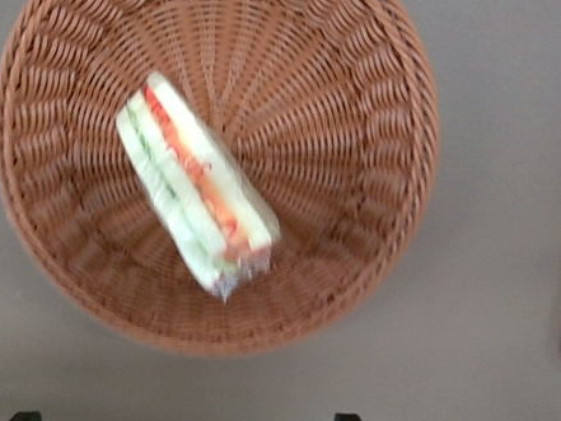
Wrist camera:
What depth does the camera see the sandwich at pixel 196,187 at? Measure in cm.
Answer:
approximately 29.2 centimetres
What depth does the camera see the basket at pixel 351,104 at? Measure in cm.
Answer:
approximately 35.5 centimetres
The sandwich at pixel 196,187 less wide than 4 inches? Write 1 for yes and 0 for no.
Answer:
1
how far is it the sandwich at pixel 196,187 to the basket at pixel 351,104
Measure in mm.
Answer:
approximately 143 millimetres
